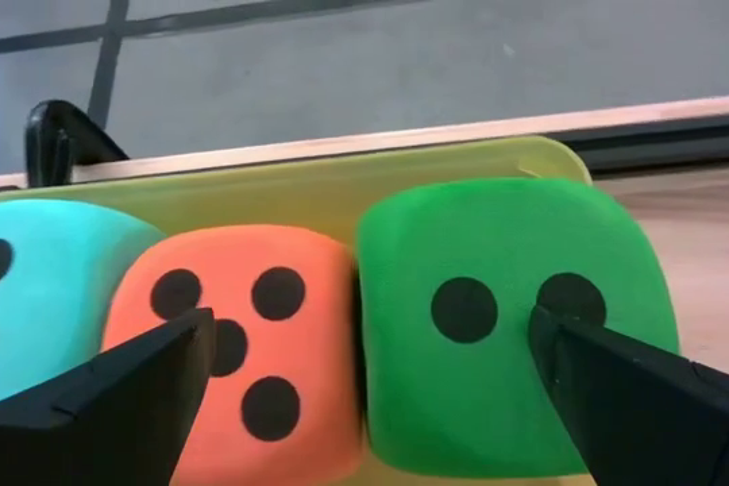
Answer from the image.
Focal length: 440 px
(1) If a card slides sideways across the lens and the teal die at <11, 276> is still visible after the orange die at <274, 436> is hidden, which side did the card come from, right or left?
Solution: Right
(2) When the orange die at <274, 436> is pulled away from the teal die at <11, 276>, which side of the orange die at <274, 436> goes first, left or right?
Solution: Right
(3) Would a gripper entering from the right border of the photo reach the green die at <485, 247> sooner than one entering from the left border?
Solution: Yes
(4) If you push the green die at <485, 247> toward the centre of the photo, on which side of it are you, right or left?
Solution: Right
